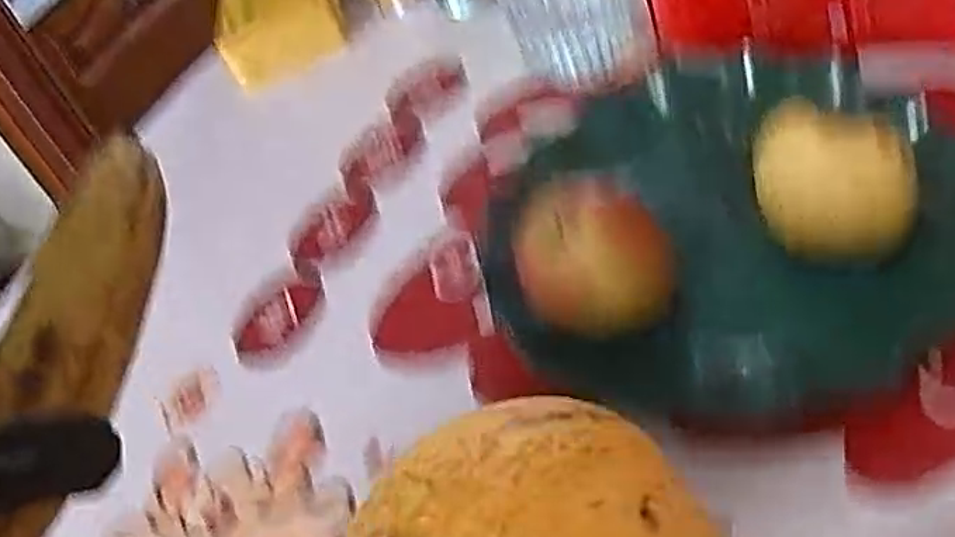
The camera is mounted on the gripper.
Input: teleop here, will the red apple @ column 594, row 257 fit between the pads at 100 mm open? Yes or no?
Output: Yes
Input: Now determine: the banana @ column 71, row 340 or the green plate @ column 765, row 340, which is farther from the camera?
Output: The green plate is further.
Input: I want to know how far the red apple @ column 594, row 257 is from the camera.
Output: I'd say 34.1 cm.
